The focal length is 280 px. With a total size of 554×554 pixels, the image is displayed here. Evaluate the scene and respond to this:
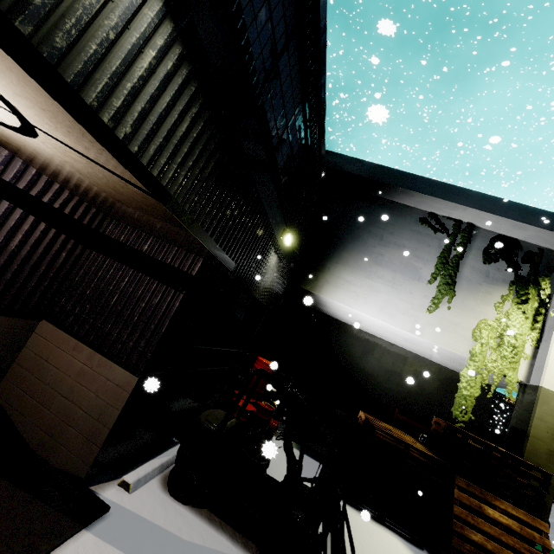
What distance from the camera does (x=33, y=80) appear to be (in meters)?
1.29

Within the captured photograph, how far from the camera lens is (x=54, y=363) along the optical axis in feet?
13.6

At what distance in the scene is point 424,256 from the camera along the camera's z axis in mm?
10844

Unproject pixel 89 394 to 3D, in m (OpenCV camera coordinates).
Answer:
(-2.65, 1.66, 3.91)

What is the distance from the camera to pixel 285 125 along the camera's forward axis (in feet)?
17.4

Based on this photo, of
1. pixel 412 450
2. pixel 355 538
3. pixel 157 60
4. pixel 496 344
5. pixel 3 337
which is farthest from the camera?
pixel 496 344

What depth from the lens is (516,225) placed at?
9.89 metres

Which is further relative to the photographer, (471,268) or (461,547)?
(471,268)

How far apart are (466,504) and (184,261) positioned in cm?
802

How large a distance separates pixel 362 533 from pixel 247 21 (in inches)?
357

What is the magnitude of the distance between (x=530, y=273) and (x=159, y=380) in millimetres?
12426

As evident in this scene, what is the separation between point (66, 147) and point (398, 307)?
10.6 meters

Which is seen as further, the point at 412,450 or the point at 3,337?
the point at 412,450

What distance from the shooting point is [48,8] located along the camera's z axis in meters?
1.60

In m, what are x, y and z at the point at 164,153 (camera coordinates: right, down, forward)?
(-1.12, -1.24, 2.77)

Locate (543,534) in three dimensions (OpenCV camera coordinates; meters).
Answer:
(5.74, 5.56, 5.98)

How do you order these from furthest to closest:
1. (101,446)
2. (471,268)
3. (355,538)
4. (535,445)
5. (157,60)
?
(471,268)
(535,445)
(355,538)
(101,446)
(157,60)

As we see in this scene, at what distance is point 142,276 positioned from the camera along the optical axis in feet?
14.1

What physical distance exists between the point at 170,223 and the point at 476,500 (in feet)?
28.3

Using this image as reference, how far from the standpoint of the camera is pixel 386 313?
10469mm

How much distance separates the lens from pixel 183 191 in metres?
3.24

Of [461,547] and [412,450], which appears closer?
[461,547]

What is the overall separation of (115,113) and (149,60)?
1.78 ft
